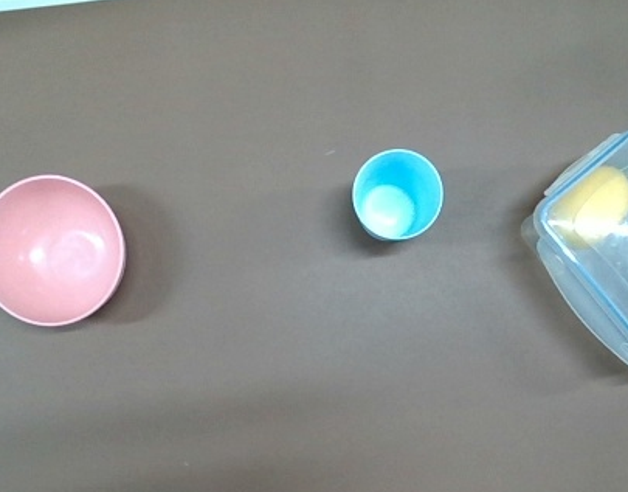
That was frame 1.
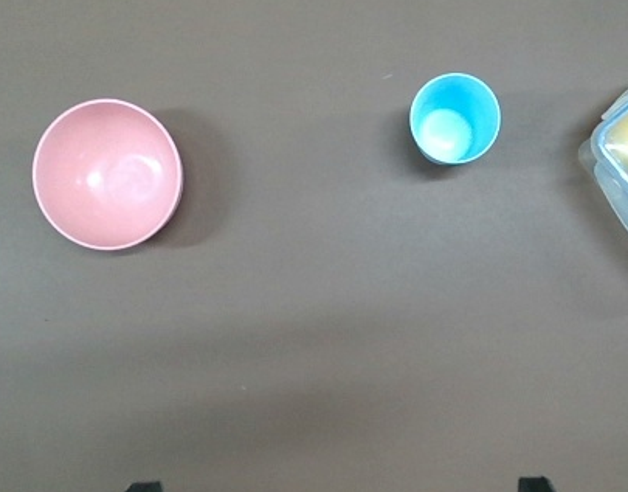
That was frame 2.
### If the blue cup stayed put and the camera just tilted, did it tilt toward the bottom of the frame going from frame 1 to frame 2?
yes

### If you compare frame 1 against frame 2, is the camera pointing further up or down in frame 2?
down

